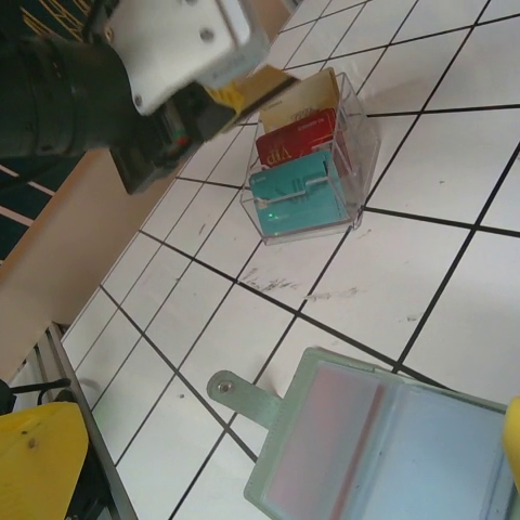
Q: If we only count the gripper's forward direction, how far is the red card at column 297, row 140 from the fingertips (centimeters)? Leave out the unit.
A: 30.6
